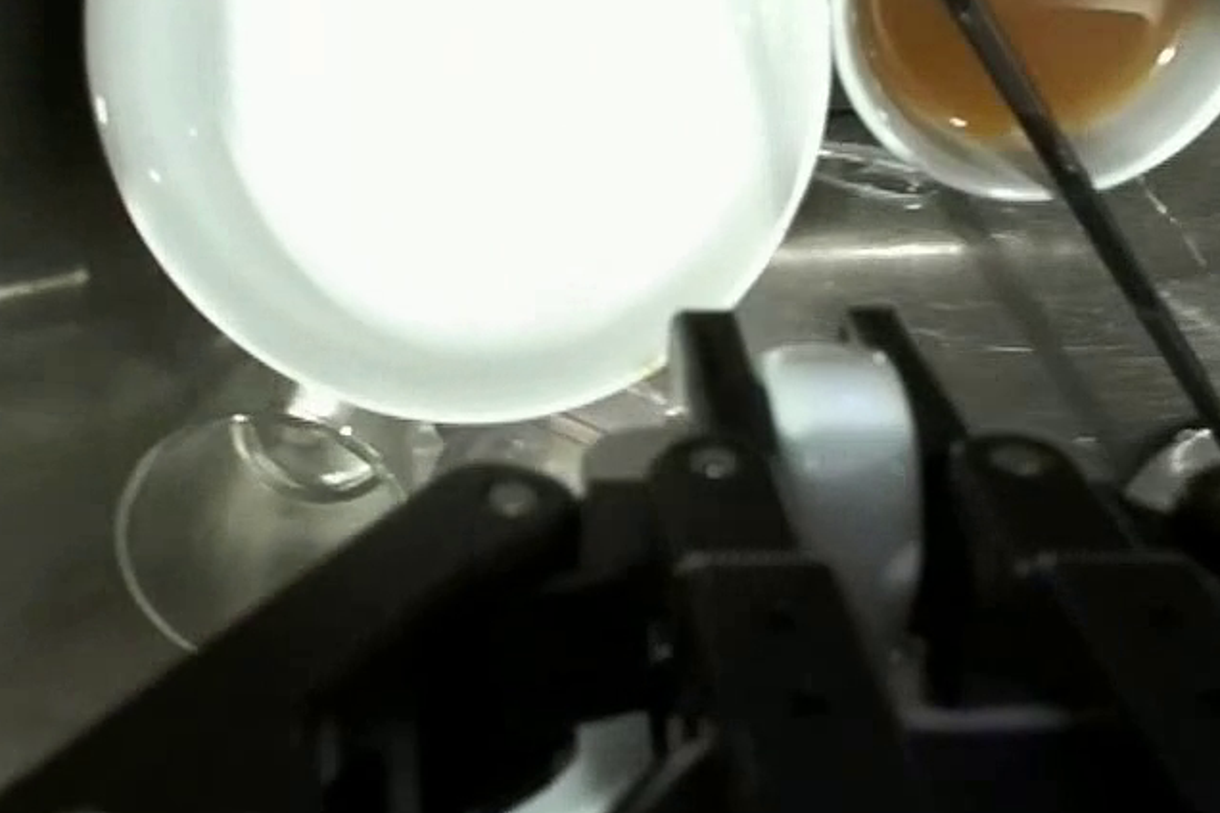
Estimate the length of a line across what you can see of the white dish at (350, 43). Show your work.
True span ≈ 15.9 cm
Opposite edges: (87, 43), (823, 43)
Span in pixels = 823 − 87 = 736 px
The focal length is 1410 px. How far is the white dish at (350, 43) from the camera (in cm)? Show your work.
Depth = focal length × true span ÷ span in pixels = 1410 × 15.9 ÷ 736 = 30.5 cm
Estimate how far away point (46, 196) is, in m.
0.312
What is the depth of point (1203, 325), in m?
0.391
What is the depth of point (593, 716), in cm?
12.5
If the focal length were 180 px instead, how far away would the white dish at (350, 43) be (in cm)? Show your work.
Depth = focal length × true span ÷ span in pixels = 180 × 15.9 ÷ 736 = 3.9 cm
